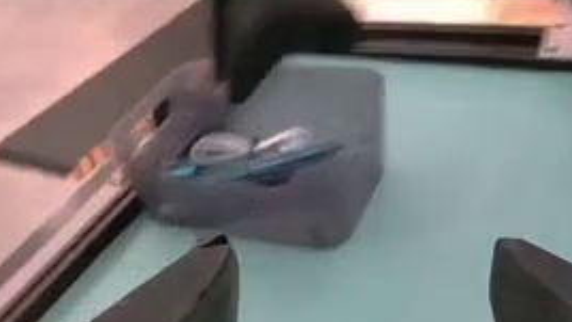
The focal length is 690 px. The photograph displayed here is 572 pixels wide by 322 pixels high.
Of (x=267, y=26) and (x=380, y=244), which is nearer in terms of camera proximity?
(x=267, y=26)

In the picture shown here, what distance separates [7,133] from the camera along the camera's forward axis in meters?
2.645

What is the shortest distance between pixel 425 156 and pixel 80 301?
0.990ft

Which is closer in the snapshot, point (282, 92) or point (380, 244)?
point (380, 244)

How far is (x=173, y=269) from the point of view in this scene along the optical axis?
9.2 centimetres

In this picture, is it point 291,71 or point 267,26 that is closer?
point 267,26

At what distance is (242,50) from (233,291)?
0.846 ft

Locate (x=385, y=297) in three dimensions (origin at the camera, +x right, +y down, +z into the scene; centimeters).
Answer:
(6.7, 9.2, 46.8)

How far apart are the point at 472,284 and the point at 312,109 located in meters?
0.227

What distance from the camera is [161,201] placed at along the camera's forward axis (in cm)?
56.3

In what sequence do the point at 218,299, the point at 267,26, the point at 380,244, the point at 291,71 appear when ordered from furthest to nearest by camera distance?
the point at 291,71, the point at 380,244, the point at 267,26, the point at 218,299

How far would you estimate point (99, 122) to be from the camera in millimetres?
2573

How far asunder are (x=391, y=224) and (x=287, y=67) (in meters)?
0.186

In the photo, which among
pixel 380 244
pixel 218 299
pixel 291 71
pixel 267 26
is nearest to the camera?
pixel 218 299

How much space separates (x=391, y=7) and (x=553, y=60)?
24.0 cm

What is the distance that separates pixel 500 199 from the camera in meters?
0.528

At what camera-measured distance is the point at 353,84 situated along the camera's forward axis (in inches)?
22.94

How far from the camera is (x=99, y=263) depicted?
556 millimetres

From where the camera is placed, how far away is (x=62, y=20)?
3.554 meters

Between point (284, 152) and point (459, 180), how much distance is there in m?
0.148

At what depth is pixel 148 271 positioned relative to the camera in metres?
0.536

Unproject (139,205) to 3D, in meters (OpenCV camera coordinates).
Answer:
(-0.124, 0.038, 0.596)

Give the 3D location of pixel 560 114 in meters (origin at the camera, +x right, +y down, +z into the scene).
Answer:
(0.243, -0.042, 0.605)
